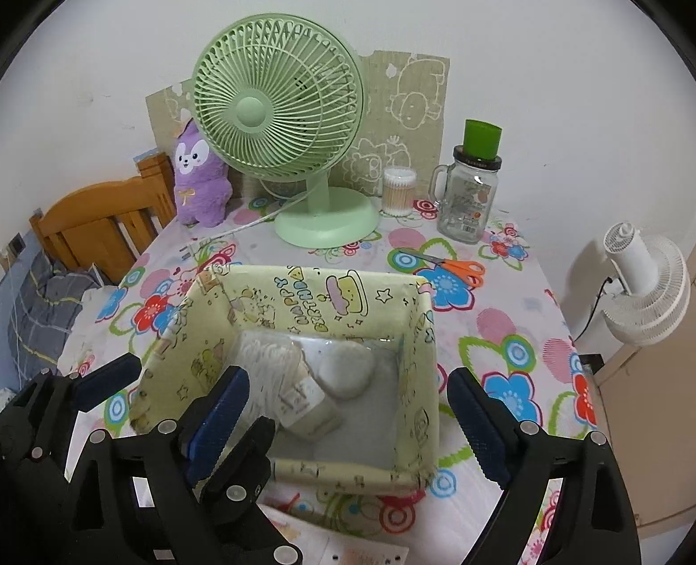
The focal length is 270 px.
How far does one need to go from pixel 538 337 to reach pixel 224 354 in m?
0.36

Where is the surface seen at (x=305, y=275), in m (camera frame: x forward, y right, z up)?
(0.220, -0.034, 0.005)

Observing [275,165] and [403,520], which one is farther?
[275,165]

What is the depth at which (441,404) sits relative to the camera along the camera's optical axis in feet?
0.75

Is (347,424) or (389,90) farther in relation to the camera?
(389,90)

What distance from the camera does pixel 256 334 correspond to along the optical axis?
27.2 cm

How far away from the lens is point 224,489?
0.07 metres

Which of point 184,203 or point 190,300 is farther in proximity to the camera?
point 184,203

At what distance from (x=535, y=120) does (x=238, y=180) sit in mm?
605

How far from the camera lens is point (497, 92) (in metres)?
0.34

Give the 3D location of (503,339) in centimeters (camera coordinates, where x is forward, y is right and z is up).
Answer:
(27.4, 17.9, -6.4)

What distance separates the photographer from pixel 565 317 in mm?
697

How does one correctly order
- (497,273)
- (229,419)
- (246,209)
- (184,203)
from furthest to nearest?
1. (246,209)
2. (184,203)
3. (497,273)
4. (229,419)

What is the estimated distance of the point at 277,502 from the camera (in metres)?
0.17

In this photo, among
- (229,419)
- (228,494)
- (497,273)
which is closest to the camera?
(228,494)

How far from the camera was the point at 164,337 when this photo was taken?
0.17 meters

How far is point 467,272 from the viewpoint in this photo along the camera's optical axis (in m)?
0.35

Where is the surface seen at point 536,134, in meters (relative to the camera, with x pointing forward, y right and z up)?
(0.373, 0.357, 0.288)

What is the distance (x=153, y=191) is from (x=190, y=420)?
2.040ft

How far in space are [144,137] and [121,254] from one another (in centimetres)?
41.7

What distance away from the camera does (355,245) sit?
0.40 meters

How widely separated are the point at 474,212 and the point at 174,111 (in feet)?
1.95

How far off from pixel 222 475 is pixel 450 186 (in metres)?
0.41
